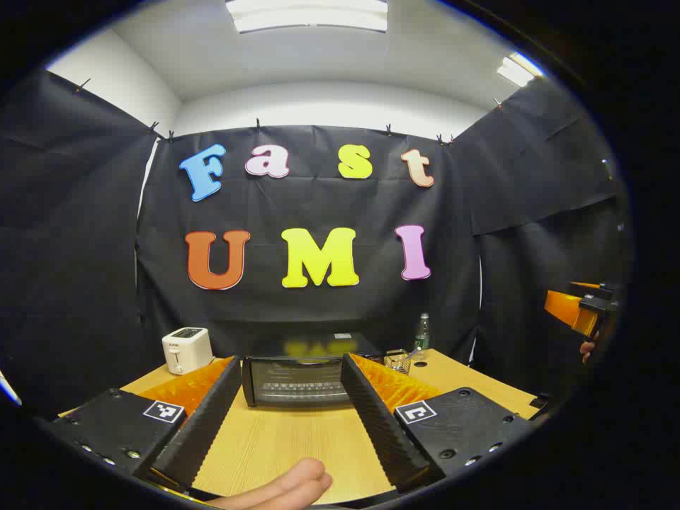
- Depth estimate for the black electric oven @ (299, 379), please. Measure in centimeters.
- Around 42.2 centimeters
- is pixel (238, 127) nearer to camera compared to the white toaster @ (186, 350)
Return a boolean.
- False
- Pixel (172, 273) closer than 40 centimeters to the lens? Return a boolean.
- False
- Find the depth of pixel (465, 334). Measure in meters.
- Around 0.940 meters
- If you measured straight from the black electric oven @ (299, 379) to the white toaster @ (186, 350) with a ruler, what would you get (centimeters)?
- Around 36.0 centimeters
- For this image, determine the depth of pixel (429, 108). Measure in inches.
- Around 50.3 inches
